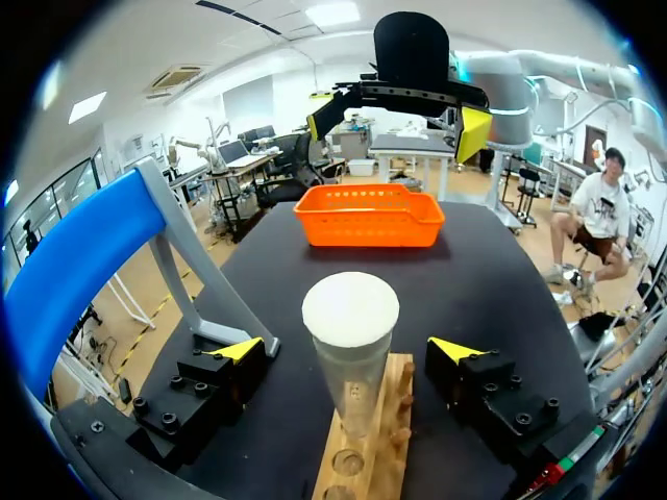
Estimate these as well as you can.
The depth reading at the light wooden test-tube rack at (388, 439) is 0.16m.
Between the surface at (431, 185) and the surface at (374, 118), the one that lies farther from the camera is the surface at (374, 118).
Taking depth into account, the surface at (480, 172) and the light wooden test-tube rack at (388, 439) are 4.76m apart.
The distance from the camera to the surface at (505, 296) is 0.30m.
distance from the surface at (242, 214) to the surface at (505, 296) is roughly 2.54m
